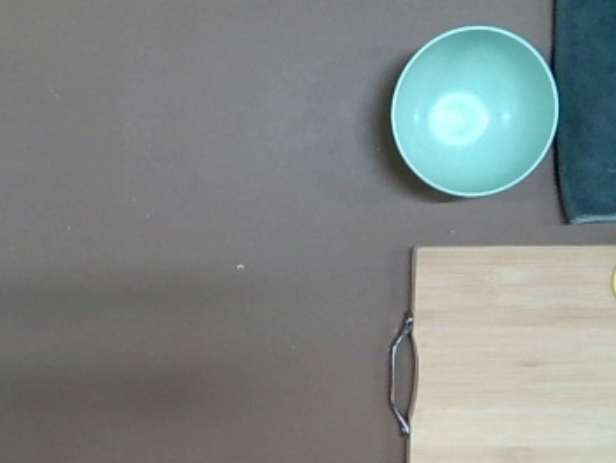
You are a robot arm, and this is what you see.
Rotating the image by a half turn, which half holds the round mint-green bowl at (475, 102), left or right?
=> Left.
Suppose the image is cut down the middle and the two halves trade places. Would the cutting board at (545, 395) then sit in the left-hand half?
=> Yes.
